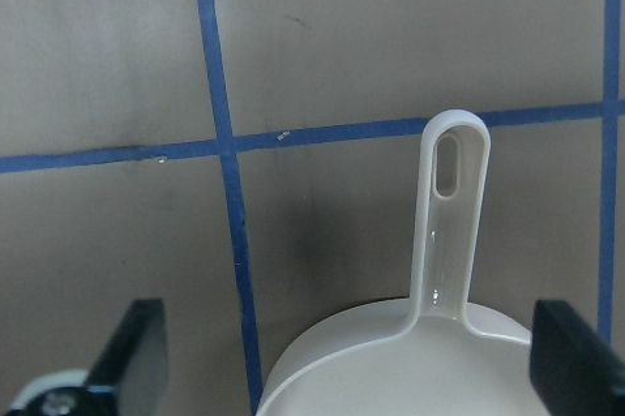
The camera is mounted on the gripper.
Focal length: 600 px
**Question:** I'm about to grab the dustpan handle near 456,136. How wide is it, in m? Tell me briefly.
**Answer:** 0.039 metres or so.

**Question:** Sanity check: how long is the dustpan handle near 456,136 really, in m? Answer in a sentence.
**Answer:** I'd say 0.130 metres.

